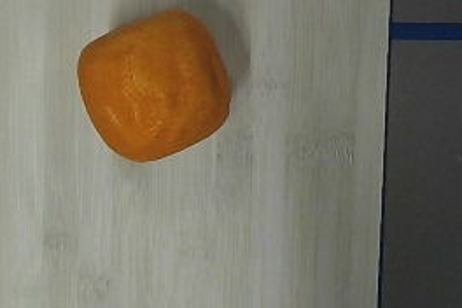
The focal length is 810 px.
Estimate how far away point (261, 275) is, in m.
0.466
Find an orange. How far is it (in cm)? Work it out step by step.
Position in the image: (156, 90)
Edge pixels: (88, 113), (221, 60)
Size in the image = √((221 - 88)² + (113 - 60)²) = 143 px
Actual size ≈ 6.9 cm
Distance = focal length · actual size / size in the image = 810 · 6.9 / 143 = 39.1 cm
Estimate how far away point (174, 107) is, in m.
0.384
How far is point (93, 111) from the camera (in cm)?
39.1
